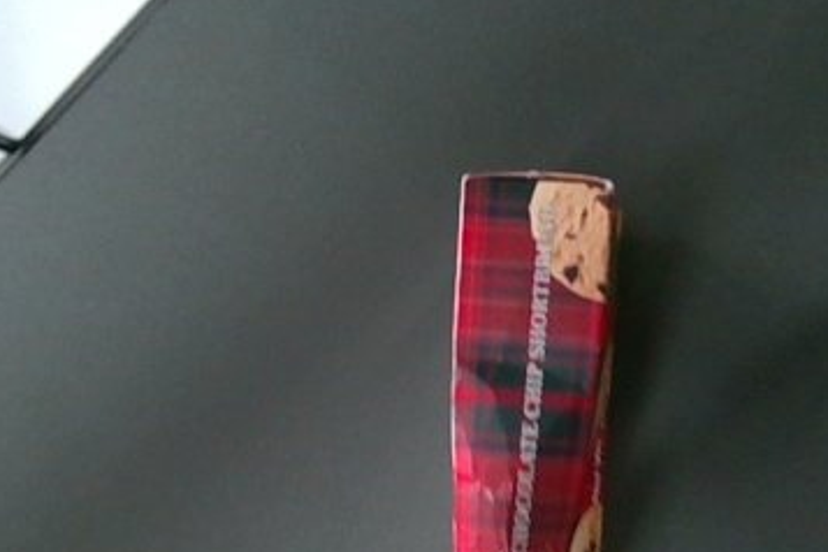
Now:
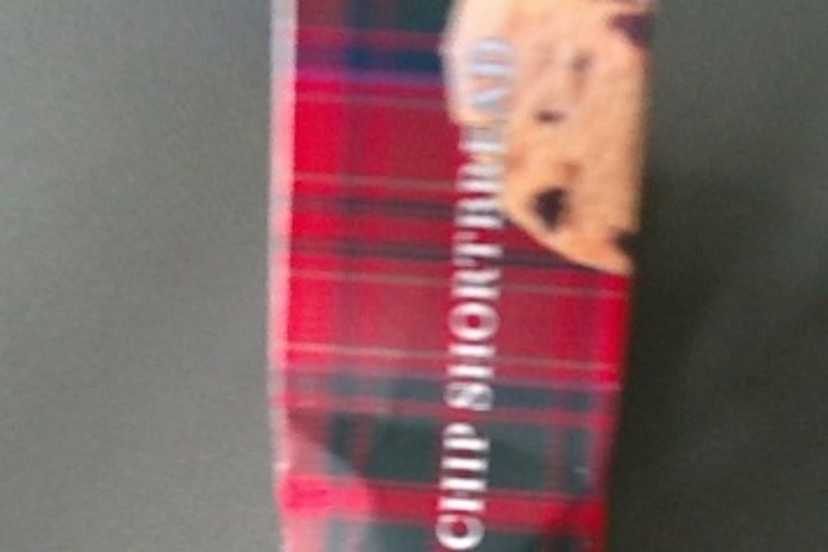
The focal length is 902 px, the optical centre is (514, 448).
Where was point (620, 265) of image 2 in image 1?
[600, 297]
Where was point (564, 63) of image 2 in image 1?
[578, 214]
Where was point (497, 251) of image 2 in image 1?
[548, 291]
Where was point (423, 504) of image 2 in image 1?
[517, 398]
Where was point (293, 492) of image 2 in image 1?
[459, 393]
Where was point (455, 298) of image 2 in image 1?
[532, 310]
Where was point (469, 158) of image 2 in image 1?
[538, 253]
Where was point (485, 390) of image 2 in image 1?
[543, 350]
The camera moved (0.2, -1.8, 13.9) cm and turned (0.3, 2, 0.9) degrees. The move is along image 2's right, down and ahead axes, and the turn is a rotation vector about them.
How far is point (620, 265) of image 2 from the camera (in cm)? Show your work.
Match in image 1: (600, 297)
Lens distortion: small
With the camera's turn undone = (600, 297) rotated by (-0.3, -2, -0.9) degrees = (566, 301)
Shift in x = 566 - 620 = -54 px
Pixels from centre = 566 - 514 = 52 px
Depth = (focal length * move right - pixels from centre * move ahead) / shift = (902 * 0.2 - 52 * 13.9) / (-54) = (180.4 - 722.8) / (-54) = -542.4 / (-54) = 10.0 cm
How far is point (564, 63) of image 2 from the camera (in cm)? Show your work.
Match in image 1: (578, 214)
Lens distortion: small
With the camera's turn undone = (578, 214) rotated by (-0.3, -2, -0.9) degrees = (543, 219)
Shift in y = 219 - 63 = 156 px
Pixels from centre = 219 - 448 = -229 px
Depth = (focal length * move down - pixels from centre * move ahead) / shift = (902 * (-1.8) - (-229) * 13.9) / 156 = (-1623.6 - (-3183.1)) / 156 = 1559.5 / 156 = 10.0 cm
